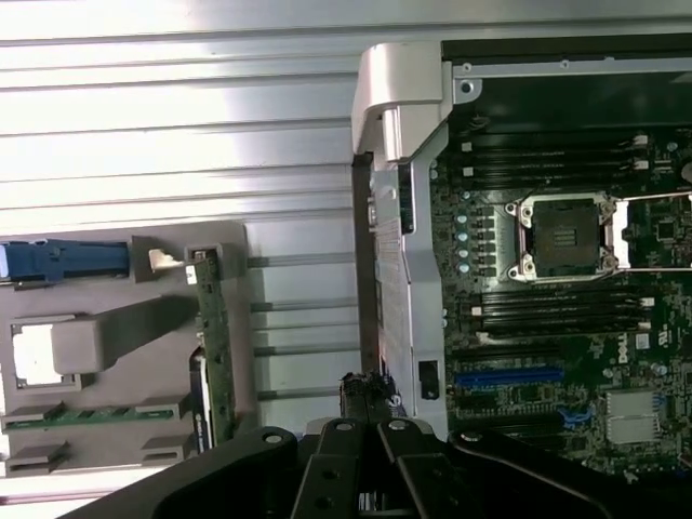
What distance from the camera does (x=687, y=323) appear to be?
1.215 ft

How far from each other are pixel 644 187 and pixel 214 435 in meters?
0.403

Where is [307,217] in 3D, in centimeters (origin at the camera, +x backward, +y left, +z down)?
(-37.7, 3.3, -4.1)

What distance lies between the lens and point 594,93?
0.254 m

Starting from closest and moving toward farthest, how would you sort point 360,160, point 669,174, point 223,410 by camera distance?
point 223,410 < point 360,160 < point 669,174

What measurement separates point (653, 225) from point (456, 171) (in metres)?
0.180

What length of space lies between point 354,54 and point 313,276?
198 millimetres

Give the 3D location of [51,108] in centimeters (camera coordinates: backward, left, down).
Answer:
(-36.8, 25.7, -13.6)

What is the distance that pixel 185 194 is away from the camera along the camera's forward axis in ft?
1.224

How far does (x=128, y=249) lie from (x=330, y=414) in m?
0.221

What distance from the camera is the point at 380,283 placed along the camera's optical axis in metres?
0.339

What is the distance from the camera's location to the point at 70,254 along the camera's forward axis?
0.258 metres

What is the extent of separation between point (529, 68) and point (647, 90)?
10.7 centimetres

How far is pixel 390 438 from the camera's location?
4.14 inches

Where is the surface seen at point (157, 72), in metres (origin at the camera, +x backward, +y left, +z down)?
(-0.369, 0.164, -0.167)

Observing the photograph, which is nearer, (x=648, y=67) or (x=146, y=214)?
(x=648, y=67)

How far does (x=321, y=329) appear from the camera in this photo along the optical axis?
1.249ft

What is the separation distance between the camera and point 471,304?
1.139 ft

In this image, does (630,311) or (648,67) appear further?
(630,311)

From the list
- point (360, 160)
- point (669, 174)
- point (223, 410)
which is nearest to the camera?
point (223, 410)

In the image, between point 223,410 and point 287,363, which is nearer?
point 223,410

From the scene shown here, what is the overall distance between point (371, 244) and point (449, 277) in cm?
7.2

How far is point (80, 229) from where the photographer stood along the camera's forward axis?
37.1cm
